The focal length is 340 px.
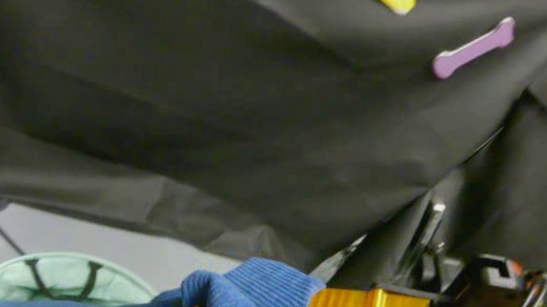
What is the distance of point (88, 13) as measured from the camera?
1.583 ft

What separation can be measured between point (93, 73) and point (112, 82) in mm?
46

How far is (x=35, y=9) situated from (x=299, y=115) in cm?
60.6

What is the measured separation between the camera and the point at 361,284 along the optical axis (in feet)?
3.17

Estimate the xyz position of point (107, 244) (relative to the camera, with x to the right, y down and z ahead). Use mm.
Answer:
(-468, 298, 848)

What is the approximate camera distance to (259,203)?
0.99 metres

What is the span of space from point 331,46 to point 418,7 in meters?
0.22

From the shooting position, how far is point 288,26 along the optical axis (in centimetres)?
59.9

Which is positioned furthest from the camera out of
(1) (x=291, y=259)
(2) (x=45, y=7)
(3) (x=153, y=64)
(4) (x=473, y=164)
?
(1) (x=291, y=259)

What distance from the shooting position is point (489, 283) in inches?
7.99

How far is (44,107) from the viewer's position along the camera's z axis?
0.60 meters

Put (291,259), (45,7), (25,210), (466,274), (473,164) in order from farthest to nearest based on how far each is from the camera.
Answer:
(291,259) > (473,164) > (25,210) > (45,7) > (466,274)

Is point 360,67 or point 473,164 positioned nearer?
point 360,67

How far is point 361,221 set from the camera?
3.476 feet

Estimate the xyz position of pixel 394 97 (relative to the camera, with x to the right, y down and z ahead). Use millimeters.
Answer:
(294, -152, 763)

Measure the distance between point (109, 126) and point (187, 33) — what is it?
305mm

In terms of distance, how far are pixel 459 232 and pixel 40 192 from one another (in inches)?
49.63

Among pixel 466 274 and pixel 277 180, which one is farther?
pixel 277 180

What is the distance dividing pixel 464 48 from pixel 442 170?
449 mm

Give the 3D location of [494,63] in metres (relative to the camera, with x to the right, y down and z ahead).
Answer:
(0.600, -0.269, 0.727)

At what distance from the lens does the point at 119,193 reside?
32.71 inches

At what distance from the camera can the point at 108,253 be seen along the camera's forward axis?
833mm
